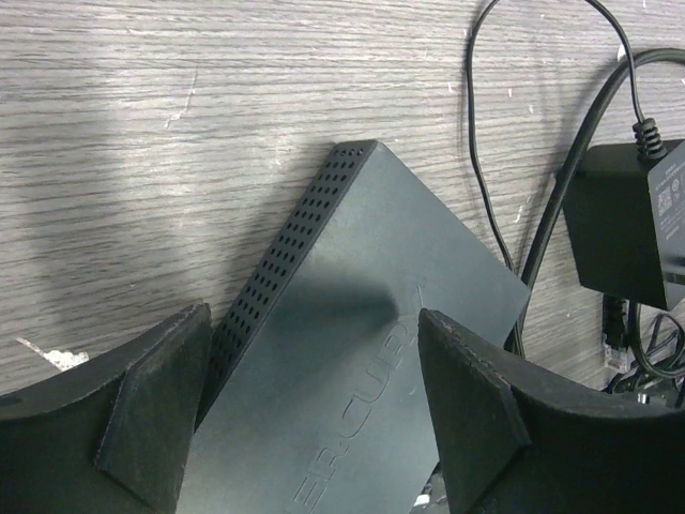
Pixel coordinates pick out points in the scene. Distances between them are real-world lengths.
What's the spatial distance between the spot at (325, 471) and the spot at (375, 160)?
It comes to 4.1 inches.
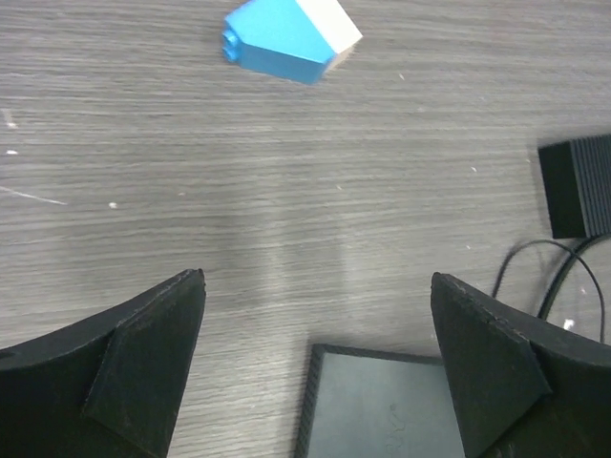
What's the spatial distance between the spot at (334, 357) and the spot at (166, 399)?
It comes to 4.8 inches.
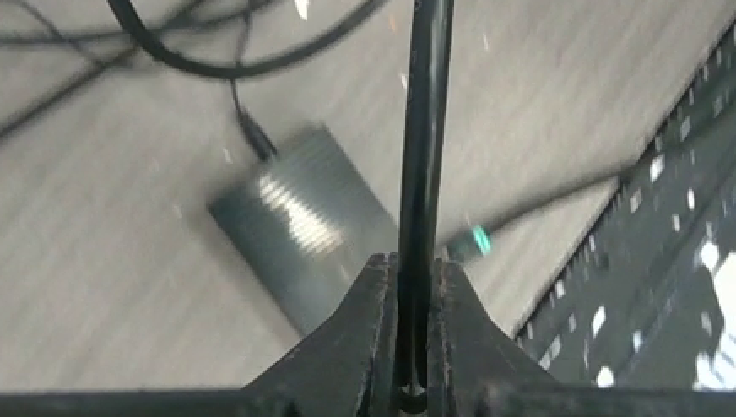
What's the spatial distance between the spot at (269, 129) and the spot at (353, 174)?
It comes to 2.0 inches.
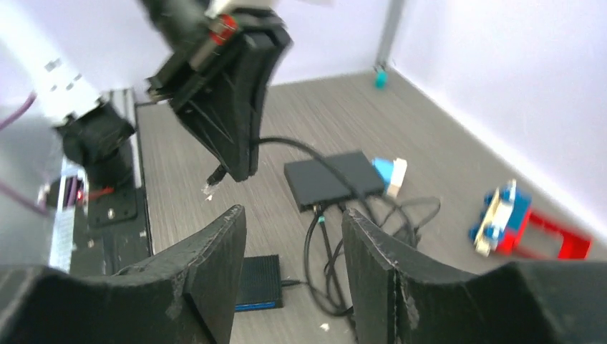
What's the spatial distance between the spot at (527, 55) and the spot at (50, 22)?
It comes to 36.6 inches.
